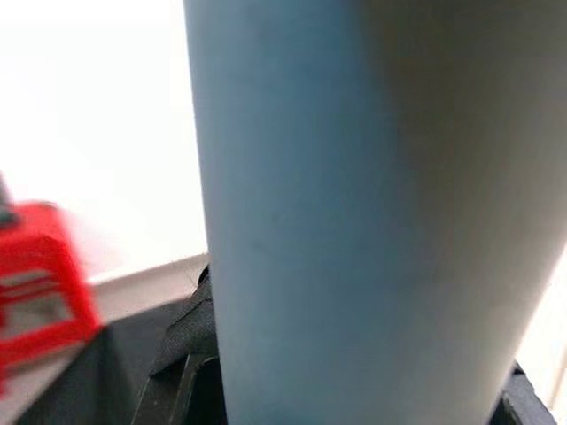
point (242, 161) depth (from camera) - 4.3 cm.
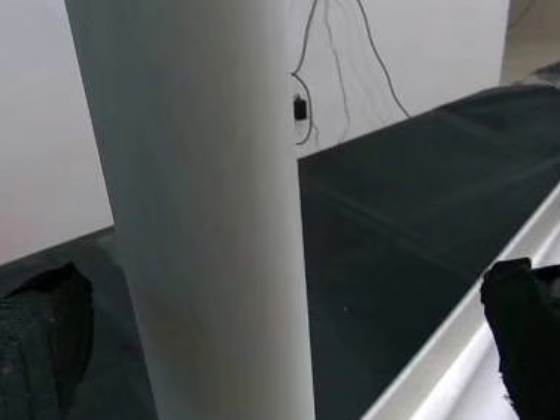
point (115, 91) depth (from camera) - 8.8 cm.
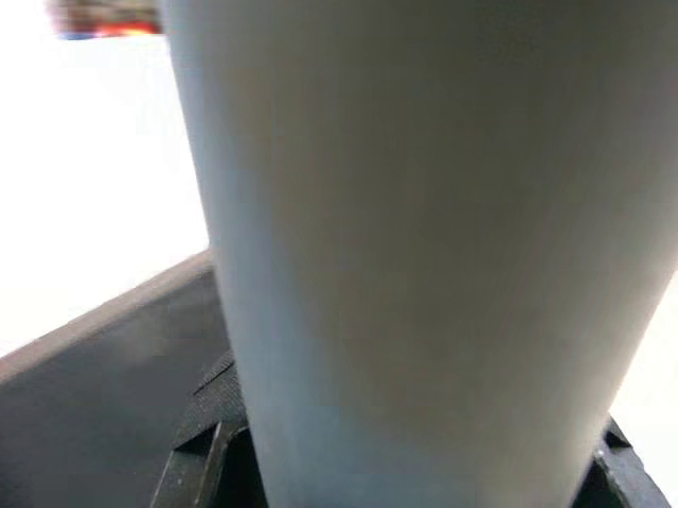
the tube at pixel (423, 254) depth (from camera) - 4.4 cm.
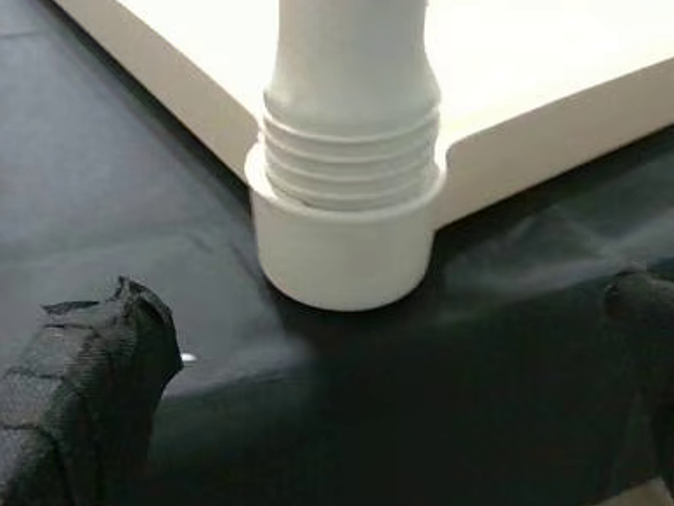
the socket at pixel (345, 260) depth (from camera) - 19.3 cm.
